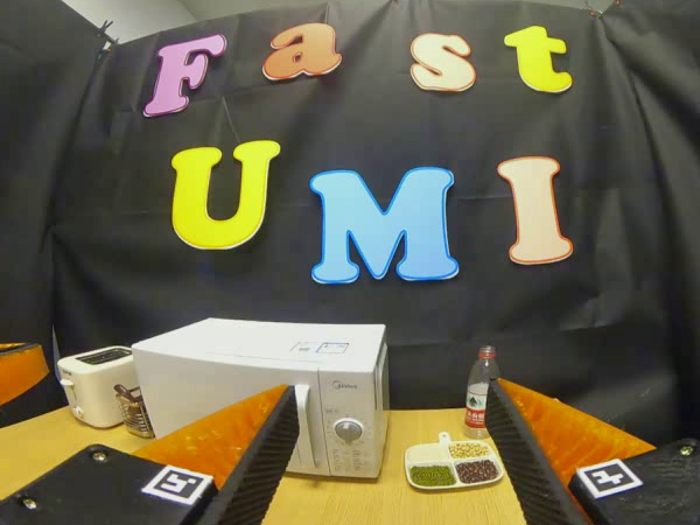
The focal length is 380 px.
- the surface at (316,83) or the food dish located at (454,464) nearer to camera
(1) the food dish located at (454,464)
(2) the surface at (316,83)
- 1
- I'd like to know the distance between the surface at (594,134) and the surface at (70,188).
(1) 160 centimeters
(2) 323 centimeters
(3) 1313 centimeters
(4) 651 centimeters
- 1
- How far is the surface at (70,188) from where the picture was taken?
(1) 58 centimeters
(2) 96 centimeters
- 2
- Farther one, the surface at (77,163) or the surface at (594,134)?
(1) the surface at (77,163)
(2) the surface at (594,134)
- 1
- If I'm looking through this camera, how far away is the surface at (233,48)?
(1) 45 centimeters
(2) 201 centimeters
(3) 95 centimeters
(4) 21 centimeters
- 3
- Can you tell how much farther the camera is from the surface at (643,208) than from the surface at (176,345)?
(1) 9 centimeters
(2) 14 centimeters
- 2
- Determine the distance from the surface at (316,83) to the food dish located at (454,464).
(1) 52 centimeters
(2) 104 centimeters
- 2
